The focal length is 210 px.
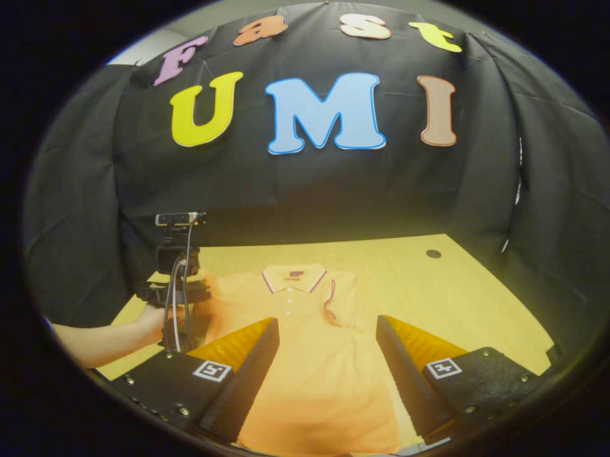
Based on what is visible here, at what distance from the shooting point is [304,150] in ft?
1.857

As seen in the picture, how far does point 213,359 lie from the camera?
0.262 feet

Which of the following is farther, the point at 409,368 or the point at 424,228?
the point at 424,228

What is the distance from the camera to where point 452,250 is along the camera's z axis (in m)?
0.566

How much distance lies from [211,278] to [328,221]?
0.426m

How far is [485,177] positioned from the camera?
0.496 metres

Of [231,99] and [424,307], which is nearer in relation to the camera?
[424,307]

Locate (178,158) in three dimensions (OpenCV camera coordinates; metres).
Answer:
(-0.453, -0.279, 0.574)

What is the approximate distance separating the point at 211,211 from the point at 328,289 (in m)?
0.491

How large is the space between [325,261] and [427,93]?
27.93 inches

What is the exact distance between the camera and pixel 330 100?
48.5cm

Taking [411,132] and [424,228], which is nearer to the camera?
[411,132]

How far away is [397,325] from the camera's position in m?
0.116

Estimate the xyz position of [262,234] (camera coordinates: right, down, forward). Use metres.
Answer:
(-0.151, 0.023, 0.706)

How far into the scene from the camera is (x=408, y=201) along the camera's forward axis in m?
0.623

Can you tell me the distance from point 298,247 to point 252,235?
0.172 meters

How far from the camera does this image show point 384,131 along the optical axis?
50.9 centimetres

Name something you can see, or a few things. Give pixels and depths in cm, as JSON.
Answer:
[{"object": "polo shirt", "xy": [313, 355], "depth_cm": 30.1}]
